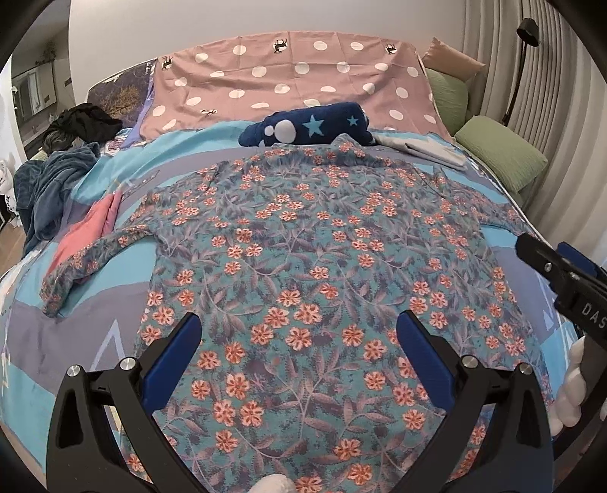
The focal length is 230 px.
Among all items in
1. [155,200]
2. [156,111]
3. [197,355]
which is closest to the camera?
[197,355]

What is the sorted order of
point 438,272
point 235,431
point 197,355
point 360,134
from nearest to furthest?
1. point 235,431
2. point 197,355
3. point 438,272
4. point 360,134

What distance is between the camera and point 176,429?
0.384 feet

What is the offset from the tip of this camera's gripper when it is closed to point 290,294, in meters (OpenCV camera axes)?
(-0.009, 0.008, 0.080)

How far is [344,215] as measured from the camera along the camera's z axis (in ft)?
0.985

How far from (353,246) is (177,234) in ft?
0.693

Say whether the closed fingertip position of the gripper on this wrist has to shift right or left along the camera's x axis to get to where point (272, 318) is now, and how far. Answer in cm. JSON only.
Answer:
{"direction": "left", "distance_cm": 2.4}

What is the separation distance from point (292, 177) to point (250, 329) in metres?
0.253

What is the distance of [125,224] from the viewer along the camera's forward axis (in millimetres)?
342

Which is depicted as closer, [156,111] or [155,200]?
[155,200]

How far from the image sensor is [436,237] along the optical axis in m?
0.272

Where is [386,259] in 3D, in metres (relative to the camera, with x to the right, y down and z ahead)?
(0.093, 0.013, 0.243)

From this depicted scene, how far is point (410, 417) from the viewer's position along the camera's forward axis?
0.416 ft

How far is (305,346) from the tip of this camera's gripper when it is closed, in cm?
6.6

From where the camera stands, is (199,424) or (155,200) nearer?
(199,424)

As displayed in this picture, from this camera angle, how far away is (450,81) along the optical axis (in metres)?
0.903

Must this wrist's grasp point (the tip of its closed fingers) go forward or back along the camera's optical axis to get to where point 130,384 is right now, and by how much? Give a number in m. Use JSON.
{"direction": "back", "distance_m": 0.081}

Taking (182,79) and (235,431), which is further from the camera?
(182,79)

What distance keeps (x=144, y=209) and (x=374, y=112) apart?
93.8 cm

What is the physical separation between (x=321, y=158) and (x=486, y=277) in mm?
322

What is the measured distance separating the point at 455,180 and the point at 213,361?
1.752 ft

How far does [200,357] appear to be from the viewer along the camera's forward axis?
0.540 feet

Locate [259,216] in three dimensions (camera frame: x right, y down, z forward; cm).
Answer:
(-5.2, -3.8, 29.0)

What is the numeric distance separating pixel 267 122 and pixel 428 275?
1.825 ft

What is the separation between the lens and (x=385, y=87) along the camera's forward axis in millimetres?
890

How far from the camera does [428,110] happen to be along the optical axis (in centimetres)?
90.4

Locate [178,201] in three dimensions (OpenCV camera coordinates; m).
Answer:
(-0.185, -0.069, 0.315)
